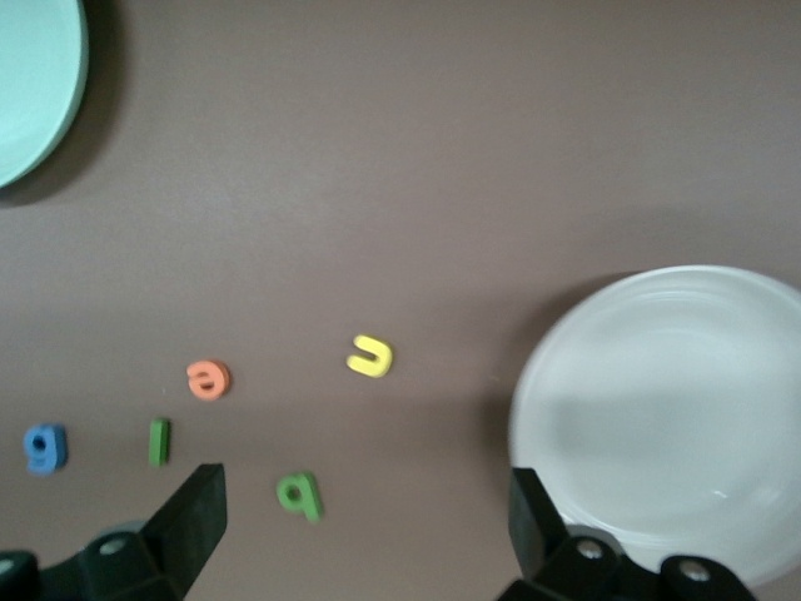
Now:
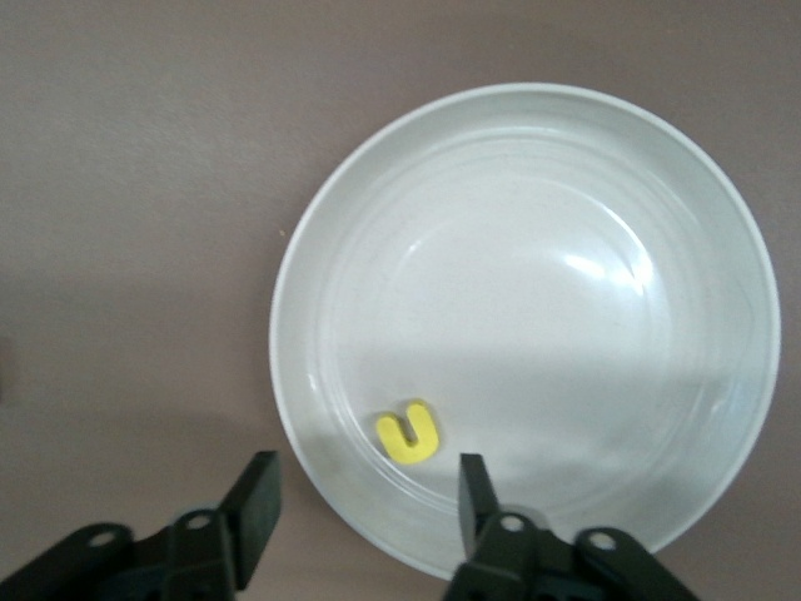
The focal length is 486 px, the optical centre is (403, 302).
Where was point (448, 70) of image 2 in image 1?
[590, 250]
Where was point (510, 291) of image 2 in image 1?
[659, 392]
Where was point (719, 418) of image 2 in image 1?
out of view
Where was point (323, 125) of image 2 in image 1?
[510, 303]
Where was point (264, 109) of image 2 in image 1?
[468, 299]
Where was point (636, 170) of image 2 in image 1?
[739, 302]
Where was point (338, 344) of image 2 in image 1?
[548, 446]
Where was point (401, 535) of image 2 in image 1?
hidden
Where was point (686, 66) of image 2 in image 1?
[762, 213]
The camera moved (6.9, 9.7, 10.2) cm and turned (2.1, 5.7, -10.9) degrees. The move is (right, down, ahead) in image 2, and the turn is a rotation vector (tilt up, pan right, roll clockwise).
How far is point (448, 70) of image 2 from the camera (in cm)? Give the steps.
Match in image 1: (590, 250)
Lens distortion: small
Without the rotation = (590, 250) rotated by (-2.1, -5.7, 10.9) degrees = (541, 300)
Parallax in y = 300 - 70 = 230 px
Pixels from centre = 300 - 302 = -2 px
Depth = (focal length × move down - pixels from centre × move ahead) / parallax = (486 × 9.7 - (-2) × 10.2) / 230 = (4714.2 - (-20.4)) / 230 = 4734.6 / 230 = 20.6 cm
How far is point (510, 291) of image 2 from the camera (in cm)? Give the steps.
Match in image 1: (659, 392)
Lens distortion: small
Without the rotation = (659, 392) rotated by (-2.1, -5.7, 10.9) degrees = (580, 447)
Parallax in y = 447 - 291 = 156 px
Pixels from centre = 447 - 302 = 145 px
Depth = (focal length × move down - pixels from centre × move ahead) / parallax = (486 × 9.7 - 145 × 10.2) / 156 = (4714.2 - 1479) / 156 = 3235.2 / 156 = 20.7 cm
